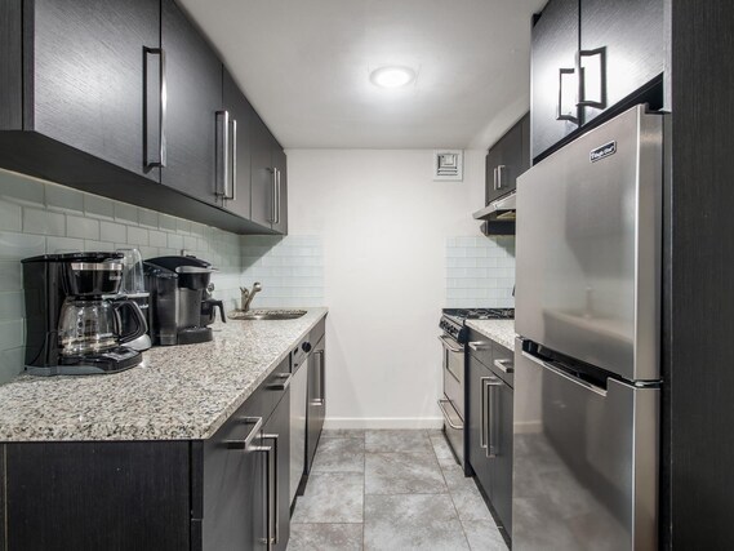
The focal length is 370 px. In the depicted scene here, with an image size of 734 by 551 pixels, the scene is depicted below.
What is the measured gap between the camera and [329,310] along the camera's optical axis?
9.56ft

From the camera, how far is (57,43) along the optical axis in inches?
31.0

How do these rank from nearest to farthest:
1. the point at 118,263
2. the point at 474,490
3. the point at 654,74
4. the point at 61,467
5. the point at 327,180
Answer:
the point at 61,467 → the point at 654,74 → the point at 118,263 → the point at 474,490 → the point at 327,180

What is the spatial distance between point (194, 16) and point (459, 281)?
7.52 feet

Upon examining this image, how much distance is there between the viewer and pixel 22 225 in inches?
42.7

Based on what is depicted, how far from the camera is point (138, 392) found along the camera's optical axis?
876 millimetres

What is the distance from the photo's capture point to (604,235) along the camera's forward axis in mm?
896

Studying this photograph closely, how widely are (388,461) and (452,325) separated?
0.97 m

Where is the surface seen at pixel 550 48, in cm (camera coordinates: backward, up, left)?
(-127, 79, -64)

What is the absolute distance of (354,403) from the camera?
2.91 metres

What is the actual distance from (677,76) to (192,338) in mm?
1713

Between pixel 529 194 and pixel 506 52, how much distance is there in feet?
2.38

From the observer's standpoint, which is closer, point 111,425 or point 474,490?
point 111,425

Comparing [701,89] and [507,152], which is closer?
[701,89]

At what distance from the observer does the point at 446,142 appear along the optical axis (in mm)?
2705

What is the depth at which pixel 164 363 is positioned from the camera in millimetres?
1185

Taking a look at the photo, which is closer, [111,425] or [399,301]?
[111,425]

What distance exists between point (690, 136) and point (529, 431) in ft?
3.30

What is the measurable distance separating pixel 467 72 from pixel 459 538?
2.17 m

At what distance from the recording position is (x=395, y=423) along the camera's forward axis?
2.89 m

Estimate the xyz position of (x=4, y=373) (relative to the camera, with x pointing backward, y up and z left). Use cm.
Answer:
(-103, -27, 101)

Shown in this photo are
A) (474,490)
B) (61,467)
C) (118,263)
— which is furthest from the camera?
(474,490)

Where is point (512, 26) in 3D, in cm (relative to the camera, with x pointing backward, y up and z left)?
(-141, 96, -57)
